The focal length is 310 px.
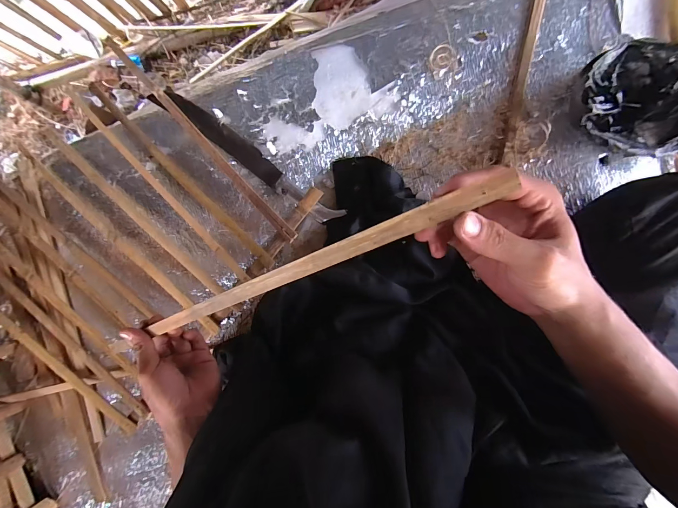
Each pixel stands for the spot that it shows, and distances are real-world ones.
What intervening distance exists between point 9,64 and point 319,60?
6.214 feet

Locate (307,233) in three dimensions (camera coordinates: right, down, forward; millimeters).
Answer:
(-55, -35, 542)

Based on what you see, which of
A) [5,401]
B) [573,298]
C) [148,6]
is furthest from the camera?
[148,6]

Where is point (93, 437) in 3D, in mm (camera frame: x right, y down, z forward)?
(-444, 332, 568)

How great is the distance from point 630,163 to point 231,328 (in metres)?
0.694

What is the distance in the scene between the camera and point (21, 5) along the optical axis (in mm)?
1196

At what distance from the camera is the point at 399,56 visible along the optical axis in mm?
516

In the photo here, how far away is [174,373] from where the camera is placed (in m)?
0.357

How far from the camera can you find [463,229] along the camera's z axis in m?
0.200

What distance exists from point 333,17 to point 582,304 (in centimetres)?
123.9

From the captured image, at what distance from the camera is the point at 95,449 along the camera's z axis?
1.882 feet

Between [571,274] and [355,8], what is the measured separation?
125.0 centimetres

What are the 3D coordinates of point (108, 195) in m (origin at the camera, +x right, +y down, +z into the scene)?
(-0.411, -0.105, 0.560)

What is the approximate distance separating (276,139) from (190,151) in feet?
0.517

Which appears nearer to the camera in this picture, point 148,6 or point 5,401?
point 5,401

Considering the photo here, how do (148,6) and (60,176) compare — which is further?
(148,6)

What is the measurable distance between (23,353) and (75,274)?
20.4 cm

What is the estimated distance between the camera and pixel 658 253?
0.354m

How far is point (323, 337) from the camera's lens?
0.444 meters

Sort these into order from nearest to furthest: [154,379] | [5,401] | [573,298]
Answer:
[573,298]
[154,379]
[5,401]

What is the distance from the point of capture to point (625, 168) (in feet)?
1.577

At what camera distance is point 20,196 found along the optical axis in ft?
1.927

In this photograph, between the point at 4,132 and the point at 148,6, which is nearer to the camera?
the point at 148,6
